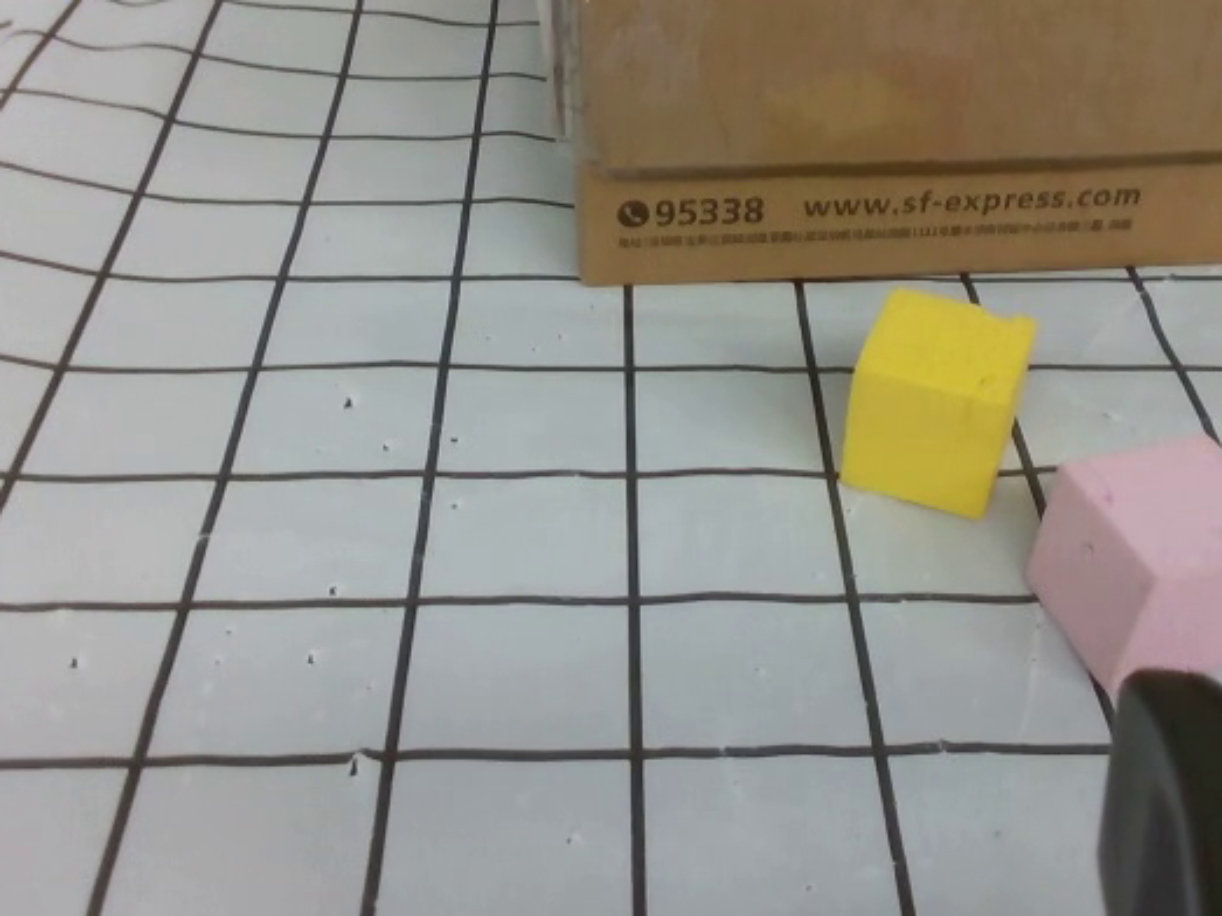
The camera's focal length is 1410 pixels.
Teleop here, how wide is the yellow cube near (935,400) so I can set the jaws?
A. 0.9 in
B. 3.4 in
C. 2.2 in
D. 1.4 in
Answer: D
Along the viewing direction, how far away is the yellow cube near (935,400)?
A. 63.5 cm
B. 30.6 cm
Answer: B
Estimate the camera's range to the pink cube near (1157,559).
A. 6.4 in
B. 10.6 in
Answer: B
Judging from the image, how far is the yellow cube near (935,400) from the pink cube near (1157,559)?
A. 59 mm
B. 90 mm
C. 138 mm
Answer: A
